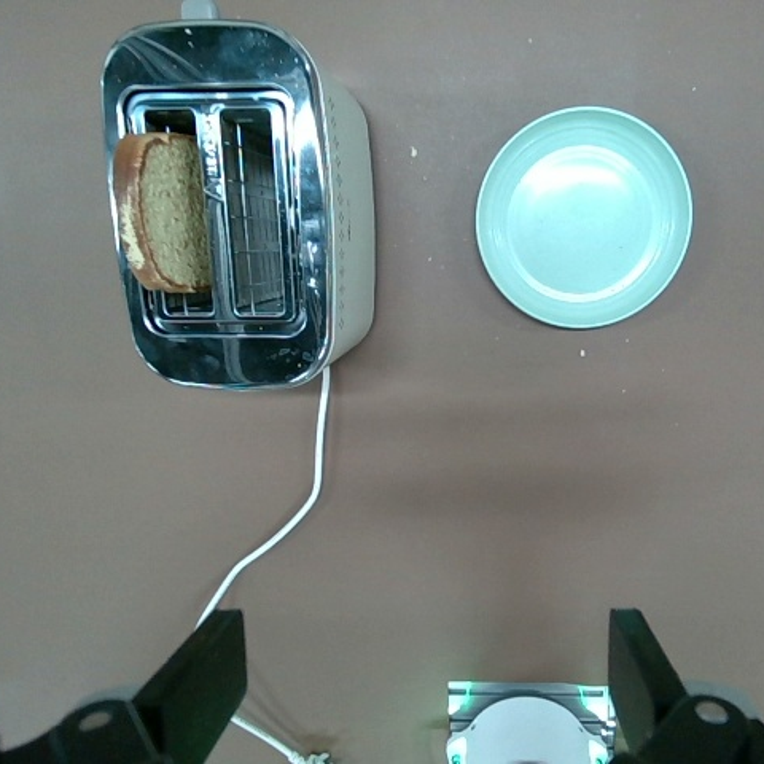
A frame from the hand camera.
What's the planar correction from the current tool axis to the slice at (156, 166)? Left: 19.2 centimetres, then up: 18.5 centimetres.
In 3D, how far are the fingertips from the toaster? 36.0 centimetres.
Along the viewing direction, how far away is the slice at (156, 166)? 39.7 centimetres.
